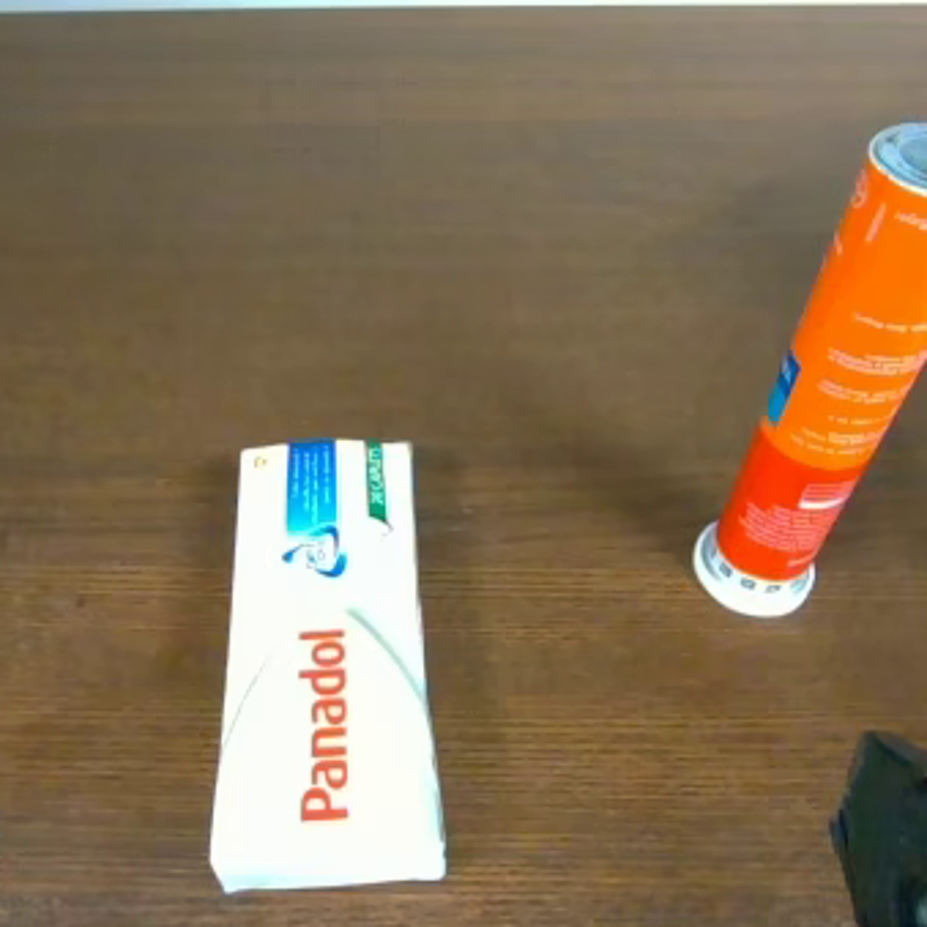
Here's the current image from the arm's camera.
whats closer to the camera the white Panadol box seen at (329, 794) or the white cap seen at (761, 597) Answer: white Panadol box
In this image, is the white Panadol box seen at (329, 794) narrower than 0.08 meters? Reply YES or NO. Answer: YES
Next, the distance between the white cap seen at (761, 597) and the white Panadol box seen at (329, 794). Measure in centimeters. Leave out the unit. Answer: 13.8
